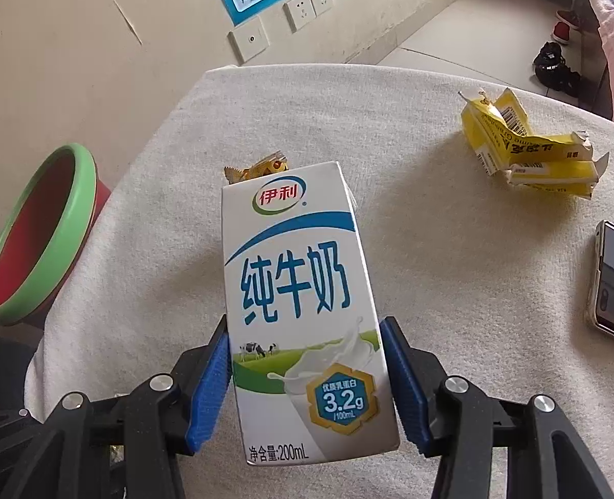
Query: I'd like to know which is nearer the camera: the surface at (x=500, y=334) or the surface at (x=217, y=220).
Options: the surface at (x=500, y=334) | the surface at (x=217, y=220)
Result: the surface at (x=500, y=334)
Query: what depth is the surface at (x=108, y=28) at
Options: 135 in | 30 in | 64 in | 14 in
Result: 14 in
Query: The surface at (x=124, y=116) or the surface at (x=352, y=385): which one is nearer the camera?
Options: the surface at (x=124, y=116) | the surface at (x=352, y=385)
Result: the surface at (x=352, y=385)
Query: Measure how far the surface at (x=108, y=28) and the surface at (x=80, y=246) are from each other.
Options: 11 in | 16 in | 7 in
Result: 16 in
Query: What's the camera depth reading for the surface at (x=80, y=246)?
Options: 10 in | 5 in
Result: 10 in
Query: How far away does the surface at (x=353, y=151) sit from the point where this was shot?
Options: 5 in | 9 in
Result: 9 in
